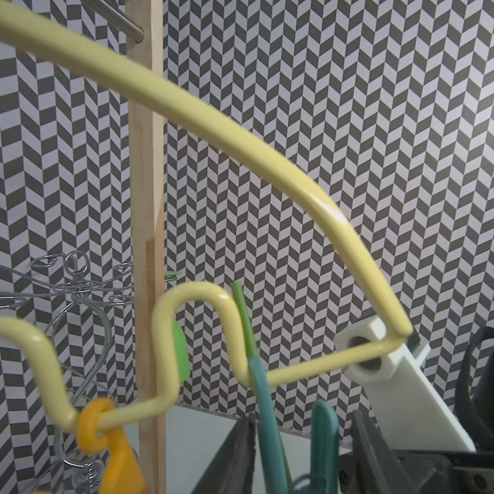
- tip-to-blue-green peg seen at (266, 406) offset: Left by 7 millimetres, up by 12 millimetres, back by 4 millimetres
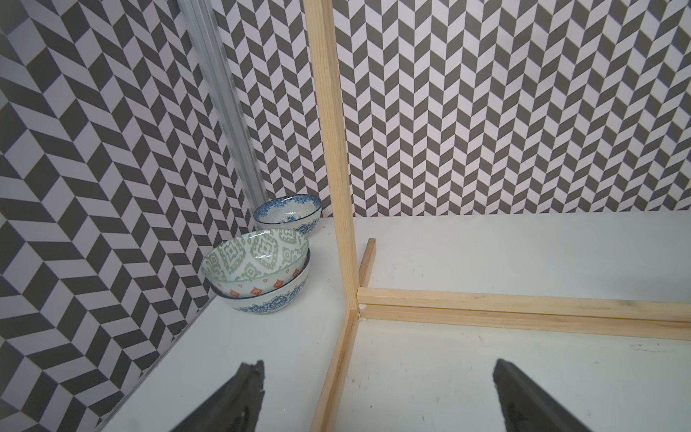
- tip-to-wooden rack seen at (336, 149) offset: Left by 24 millimetres, up by 54 millimetres, forward by 149 millimetres
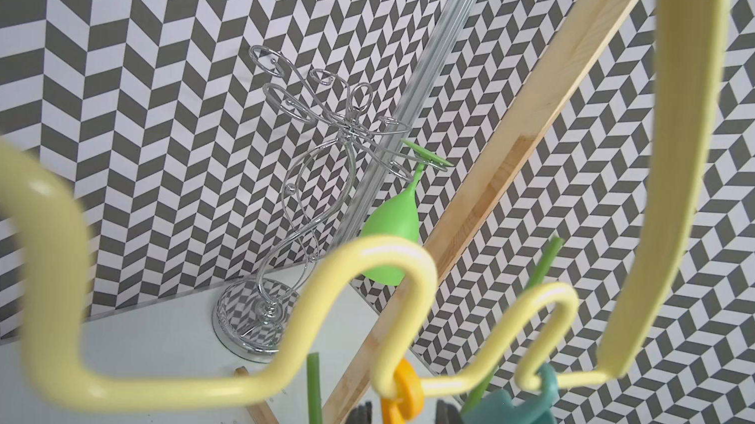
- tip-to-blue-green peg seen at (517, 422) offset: Right by 41 millimetres, down by 13 millimetres, forward by 7 millimetres
